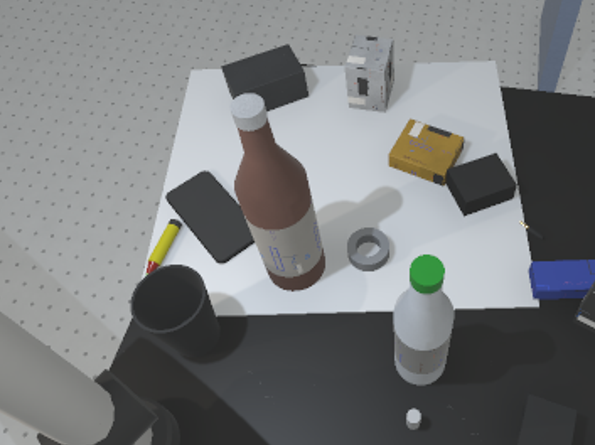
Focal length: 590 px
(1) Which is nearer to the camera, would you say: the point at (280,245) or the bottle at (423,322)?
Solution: the bottle at (423,322)
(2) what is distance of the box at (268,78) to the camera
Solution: 89.1 centimetres
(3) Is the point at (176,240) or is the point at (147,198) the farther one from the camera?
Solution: the point at (147,198)
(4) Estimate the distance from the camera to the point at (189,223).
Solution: 83.2 centimetres
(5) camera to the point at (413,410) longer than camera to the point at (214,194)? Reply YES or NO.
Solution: NO
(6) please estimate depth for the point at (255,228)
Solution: 64.8 centimetres
